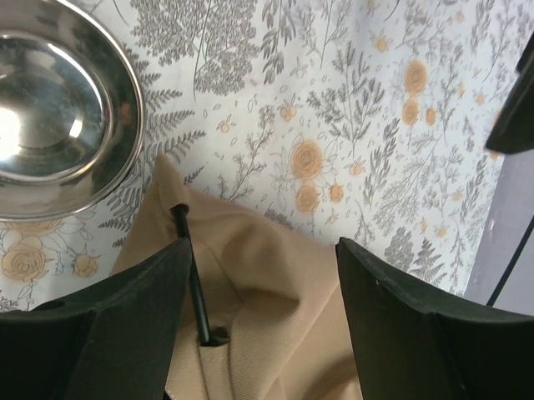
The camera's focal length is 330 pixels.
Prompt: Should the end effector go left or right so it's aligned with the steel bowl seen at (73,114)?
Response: Left.

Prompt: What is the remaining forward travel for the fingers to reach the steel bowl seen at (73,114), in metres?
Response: 0.118 m.

